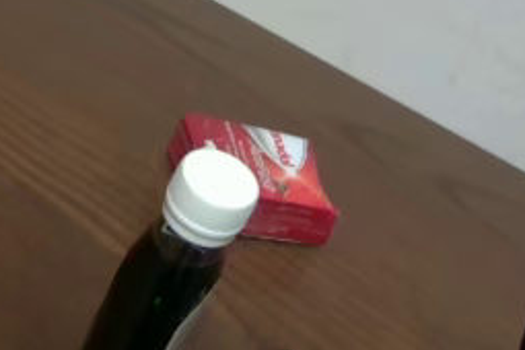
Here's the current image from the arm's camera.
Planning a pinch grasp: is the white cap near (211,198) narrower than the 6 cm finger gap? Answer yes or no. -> Yes.
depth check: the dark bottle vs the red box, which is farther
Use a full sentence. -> Between the red box and the dark bottle, the one that lies farther from the camera is the red box.
